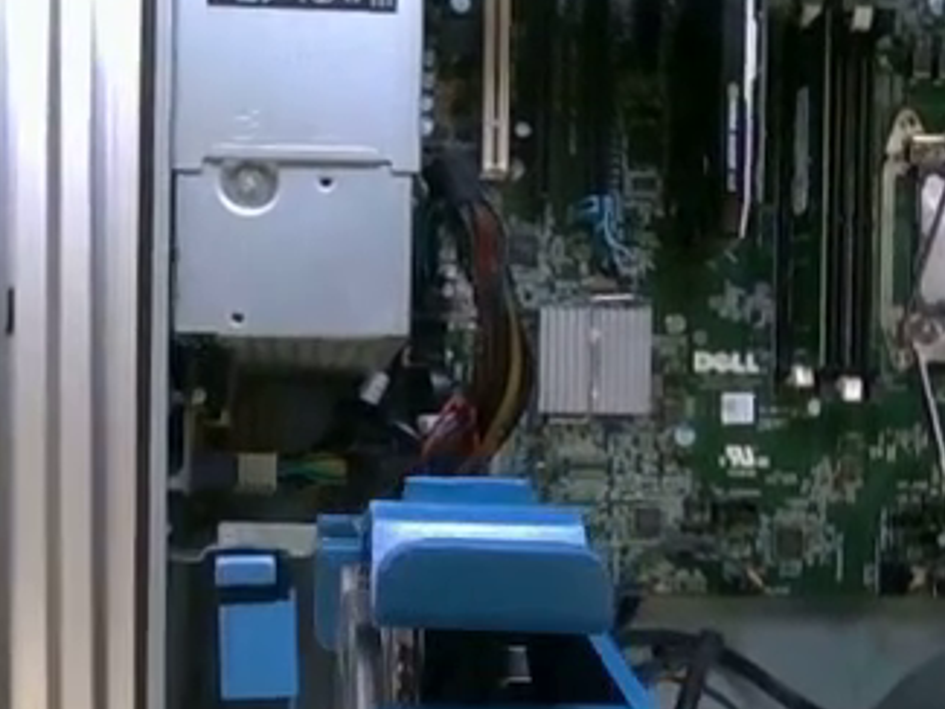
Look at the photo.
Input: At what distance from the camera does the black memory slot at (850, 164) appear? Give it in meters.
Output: Estimated at 0.448 m.
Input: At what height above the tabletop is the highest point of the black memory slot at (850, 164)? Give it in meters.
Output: It reaches 0.034 m.
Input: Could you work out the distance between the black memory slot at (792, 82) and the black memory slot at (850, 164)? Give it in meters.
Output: Straight line: 0.039 m.
